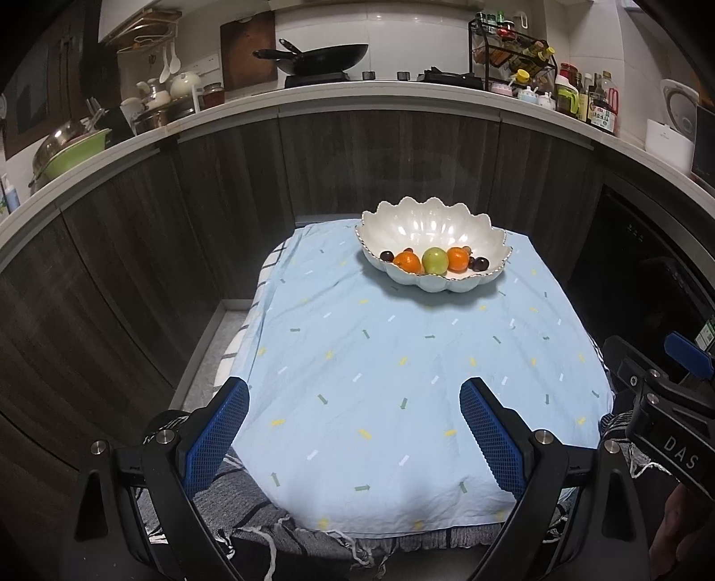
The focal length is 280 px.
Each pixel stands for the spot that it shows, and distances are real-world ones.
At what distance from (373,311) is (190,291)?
0.747 meters

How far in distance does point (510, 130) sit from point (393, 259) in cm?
53.6

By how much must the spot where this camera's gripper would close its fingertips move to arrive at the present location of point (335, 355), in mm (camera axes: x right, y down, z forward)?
(-24, 33, 229)

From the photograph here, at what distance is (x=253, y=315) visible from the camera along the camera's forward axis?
16.52 inches

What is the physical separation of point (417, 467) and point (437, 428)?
0.051 metres

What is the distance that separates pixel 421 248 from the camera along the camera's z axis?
0.543m

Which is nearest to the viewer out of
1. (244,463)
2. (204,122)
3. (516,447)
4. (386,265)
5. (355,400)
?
(516,447)

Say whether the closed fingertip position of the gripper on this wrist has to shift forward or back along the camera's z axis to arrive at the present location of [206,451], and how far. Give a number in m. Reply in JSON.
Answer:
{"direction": "back", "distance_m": 0.063}

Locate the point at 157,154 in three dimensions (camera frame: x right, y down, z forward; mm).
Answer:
(-589, -448, 572)

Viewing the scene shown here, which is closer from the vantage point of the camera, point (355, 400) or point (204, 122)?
point (355, 400)

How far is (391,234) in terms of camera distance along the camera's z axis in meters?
0.553

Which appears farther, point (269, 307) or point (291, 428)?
point (269, 307)

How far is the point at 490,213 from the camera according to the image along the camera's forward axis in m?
0.734

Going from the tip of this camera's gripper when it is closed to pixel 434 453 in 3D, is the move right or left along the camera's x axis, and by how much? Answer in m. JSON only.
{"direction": "right", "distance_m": 0.085}

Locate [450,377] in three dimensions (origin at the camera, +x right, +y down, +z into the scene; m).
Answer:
(0.122, 0.093, 0.327)

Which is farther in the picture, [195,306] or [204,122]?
[195,306]

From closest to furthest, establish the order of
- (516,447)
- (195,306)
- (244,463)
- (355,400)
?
(516,447) → (244,463) → (355,400) → (195,306)

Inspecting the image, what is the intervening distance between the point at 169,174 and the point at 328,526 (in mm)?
954

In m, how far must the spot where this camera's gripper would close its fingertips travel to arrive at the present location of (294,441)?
0.196

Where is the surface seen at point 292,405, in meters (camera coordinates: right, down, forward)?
(-0.073, 0.120, 0.306)

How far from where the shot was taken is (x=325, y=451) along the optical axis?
26.5 centimetres

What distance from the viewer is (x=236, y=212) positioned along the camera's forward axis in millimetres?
789

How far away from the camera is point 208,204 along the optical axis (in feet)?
2.520

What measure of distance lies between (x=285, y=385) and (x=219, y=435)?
0.258 meters

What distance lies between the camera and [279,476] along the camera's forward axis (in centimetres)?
24.3

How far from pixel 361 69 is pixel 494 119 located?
27.93 inches

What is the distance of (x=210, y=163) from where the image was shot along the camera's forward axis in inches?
26.41
